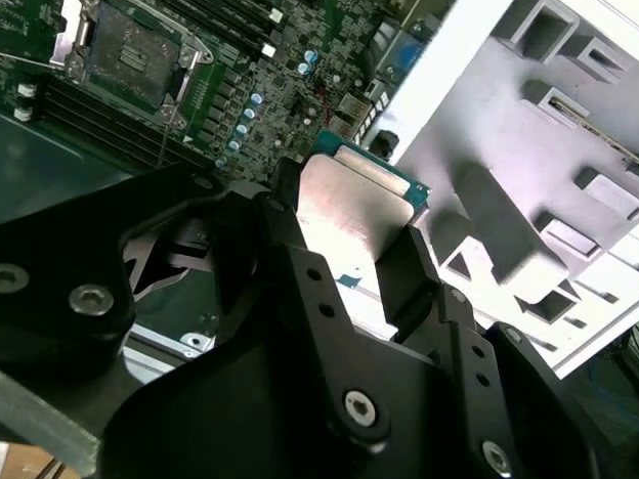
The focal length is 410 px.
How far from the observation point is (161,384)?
6.3 cm

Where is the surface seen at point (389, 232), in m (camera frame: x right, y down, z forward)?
(0.026, -0.003, 0.153)

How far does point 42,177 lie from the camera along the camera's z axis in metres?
0.304

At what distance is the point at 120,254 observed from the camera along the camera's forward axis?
0.253ft

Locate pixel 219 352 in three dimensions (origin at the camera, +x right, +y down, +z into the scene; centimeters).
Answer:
(-1.8, 2.0, 7.3)

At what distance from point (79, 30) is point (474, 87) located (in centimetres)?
28.7

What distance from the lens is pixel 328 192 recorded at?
14.5cm

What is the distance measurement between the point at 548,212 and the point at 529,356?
292 millimetres

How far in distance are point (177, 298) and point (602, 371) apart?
1.859m

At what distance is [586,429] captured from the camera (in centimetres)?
8.6

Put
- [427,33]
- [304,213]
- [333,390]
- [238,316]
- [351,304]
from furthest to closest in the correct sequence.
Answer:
[351,304] → [427,33] → [304,213] → [238,316] → [333,390]

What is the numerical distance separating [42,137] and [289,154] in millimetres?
199

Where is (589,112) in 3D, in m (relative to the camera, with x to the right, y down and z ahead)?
(0.206, -0.097, 0.306)

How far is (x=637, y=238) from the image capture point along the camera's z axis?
0.366 metres

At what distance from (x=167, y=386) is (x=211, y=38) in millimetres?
280

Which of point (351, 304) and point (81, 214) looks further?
point (351, 304)

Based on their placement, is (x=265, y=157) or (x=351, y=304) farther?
(x=351, y=304)

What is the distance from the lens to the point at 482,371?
0.089 m

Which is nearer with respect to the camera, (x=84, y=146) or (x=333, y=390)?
(x=333, y=390)

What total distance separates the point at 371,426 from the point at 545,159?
0.330 m

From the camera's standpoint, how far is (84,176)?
0.313 m

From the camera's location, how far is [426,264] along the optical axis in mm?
137

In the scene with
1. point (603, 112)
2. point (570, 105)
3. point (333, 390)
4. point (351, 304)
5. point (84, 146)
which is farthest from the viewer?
point (351, 304)
